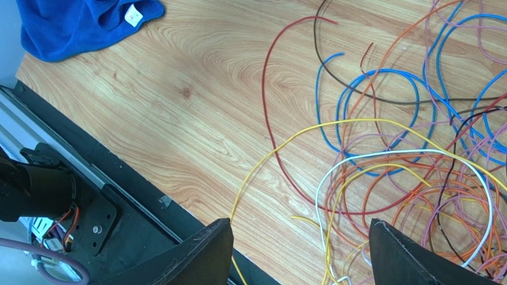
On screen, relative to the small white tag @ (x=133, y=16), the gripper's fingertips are lower.
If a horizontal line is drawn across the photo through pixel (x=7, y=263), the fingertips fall above it.
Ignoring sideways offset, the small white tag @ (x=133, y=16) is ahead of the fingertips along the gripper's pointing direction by 0.368 meters.
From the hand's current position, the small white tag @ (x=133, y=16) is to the left.
